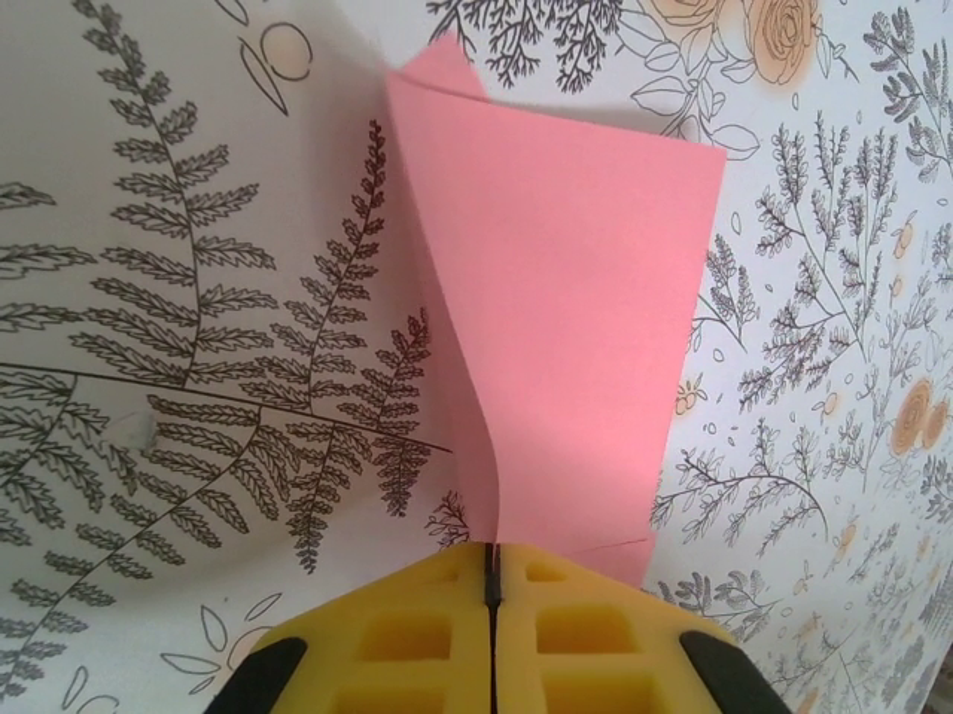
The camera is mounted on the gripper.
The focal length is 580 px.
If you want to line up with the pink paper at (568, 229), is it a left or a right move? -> right
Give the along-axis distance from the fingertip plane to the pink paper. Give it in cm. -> 5 cm
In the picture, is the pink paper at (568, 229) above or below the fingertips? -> above
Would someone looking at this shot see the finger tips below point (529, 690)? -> no
